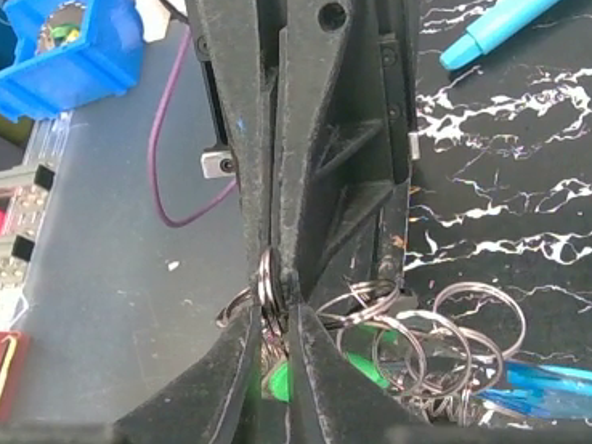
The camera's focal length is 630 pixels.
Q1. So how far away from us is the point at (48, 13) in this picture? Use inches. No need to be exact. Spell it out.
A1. Thirty-seven inches

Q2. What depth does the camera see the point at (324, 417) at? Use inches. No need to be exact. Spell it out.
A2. Three inches

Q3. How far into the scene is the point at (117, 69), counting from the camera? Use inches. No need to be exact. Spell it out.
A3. Thirty-four inches

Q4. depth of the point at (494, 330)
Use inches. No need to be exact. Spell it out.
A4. Twenty inches

